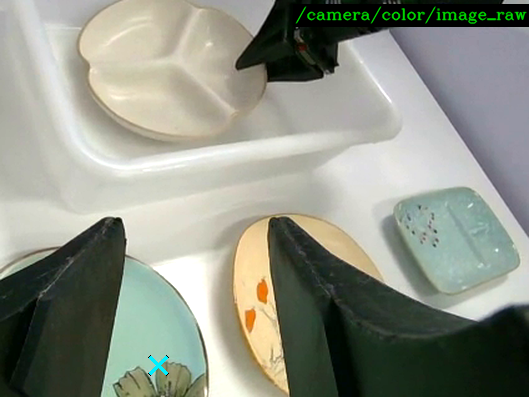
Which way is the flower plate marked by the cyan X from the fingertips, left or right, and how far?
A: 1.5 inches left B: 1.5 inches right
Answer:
A
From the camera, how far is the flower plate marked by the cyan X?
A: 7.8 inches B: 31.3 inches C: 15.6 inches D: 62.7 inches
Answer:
C
